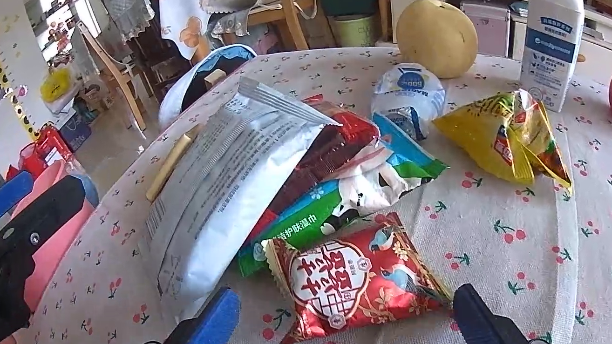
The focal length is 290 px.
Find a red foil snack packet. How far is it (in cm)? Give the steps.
Location: (356, 276)
Edges: (346, 234), (366, 325)
Size in pixels = √((366 − 346)² + (325 − 234)²) = 93 px
Actual size ≈ 3.9 cm
Distance = focal length × actual size ÷ size in pixels = 290 × 3.9 ÷ 93 = 12.2 cm
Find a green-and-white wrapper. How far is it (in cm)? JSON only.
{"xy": [342, 201], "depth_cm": 13.6}
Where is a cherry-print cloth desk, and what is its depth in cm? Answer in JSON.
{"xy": [579, 276], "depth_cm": 10.9}
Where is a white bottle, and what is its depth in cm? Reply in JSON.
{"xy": [554, 38], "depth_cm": 14.9}
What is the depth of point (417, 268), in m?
0.12
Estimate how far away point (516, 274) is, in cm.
11.9
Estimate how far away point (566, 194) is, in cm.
14.0
